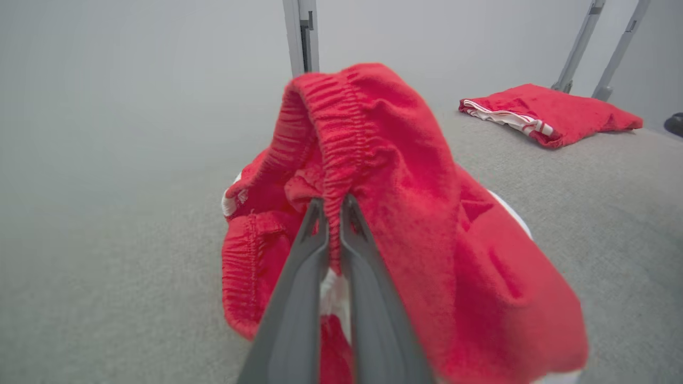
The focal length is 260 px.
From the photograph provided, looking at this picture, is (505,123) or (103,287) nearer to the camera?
(103,287)

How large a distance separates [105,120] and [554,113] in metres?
0.75

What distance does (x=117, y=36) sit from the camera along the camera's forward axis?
416 mm

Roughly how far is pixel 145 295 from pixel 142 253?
5.0cm

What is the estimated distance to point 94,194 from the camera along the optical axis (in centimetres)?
53.3

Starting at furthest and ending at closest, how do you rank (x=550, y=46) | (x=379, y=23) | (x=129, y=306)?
(x=550, y=46)
(x=379, y=23)
(x=129, y=306)

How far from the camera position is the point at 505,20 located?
755 mm

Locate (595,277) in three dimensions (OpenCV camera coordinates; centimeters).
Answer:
(19.4, 7.3, 19.2)

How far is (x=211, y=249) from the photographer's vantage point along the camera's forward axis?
0.742ft

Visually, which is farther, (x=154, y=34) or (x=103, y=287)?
(x=154, y=34)

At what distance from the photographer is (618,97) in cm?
94.8

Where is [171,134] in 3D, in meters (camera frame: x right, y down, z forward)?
(-0.352, -0.099, 0.536)

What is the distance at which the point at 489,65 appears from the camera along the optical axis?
82.7 centimetres

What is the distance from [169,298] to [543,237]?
12.01 inches

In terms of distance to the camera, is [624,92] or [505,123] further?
[624,92]

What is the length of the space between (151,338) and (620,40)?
1442mm

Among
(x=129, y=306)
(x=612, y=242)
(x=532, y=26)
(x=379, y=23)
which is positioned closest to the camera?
(x=129, y=306)

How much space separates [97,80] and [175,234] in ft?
1.30

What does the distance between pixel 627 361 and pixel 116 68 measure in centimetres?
70.9

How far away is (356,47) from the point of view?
609mm

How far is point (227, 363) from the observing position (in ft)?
0.51

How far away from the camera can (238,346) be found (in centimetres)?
16.3

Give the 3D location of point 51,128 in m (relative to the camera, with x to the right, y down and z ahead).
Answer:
(-0.518, -0.095, 0.441)
